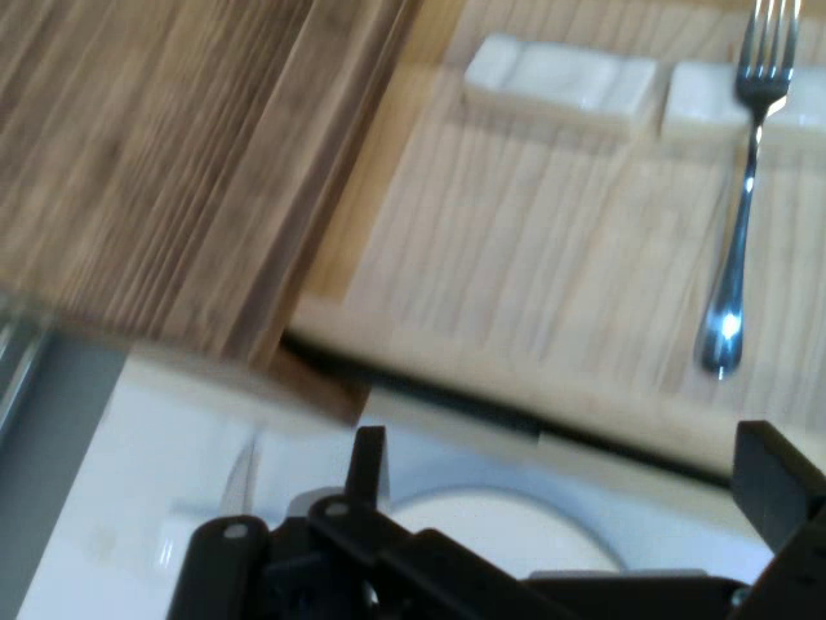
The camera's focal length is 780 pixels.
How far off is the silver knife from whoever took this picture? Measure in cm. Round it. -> 46cm
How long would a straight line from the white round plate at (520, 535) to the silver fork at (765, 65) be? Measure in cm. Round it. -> 28cm
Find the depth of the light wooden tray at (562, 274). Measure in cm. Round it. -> 43cm
